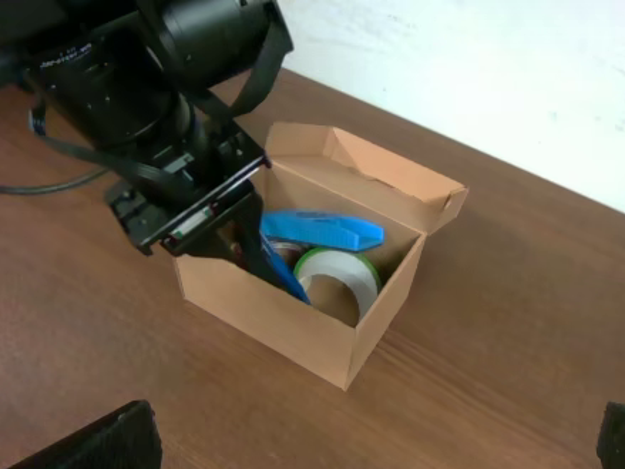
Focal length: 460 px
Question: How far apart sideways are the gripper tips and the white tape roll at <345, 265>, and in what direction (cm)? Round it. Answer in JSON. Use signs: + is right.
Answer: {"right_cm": -4}

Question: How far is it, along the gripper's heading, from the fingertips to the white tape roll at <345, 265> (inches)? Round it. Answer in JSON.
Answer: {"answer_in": 13}

